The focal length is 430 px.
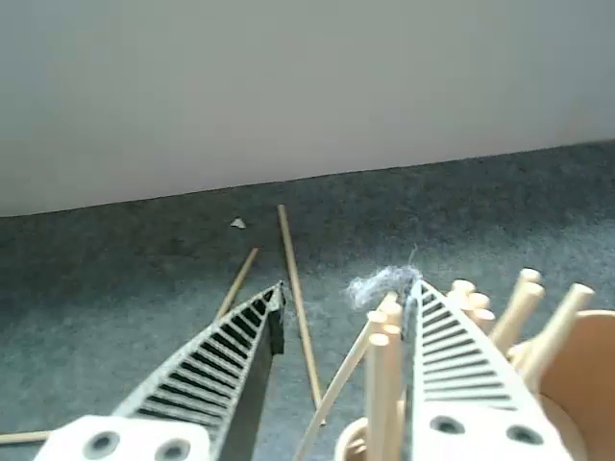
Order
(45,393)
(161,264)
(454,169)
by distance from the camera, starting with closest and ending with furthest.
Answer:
(45,393), (161,264), (454,169)

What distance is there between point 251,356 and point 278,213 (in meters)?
0.317

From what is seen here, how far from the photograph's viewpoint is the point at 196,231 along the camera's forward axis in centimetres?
40.0

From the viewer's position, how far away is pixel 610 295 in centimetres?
38.9

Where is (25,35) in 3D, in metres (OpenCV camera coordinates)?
(-0.172, -0.120, 0.265)

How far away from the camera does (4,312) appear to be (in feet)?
1.129

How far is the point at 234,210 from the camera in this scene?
1.365 feet

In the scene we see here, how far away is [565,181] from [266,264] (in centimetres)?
33.0

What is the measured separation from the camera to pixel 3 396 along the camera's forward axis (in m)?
0.310

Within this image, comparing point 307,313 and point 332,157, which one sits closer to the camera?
point 307,313

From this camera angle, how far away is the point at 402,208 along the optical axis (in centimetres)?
43.1

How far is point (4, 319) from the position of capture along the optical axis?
34.1cm

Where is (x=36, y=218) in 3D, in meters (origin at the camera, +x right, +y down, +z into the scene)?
(-0.245, -0.011, 0.395)

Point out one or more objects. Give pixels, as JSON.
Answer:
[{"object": "chopstick tops", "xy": [383, 331]}]

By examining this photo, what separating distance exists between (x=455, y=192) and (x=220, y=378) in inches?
15.66

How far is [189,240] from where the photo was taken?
394 millimetres

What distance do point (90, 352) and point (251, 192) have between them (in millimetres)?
196

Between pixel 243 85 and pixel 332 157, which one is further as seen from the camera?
pixel 332 157
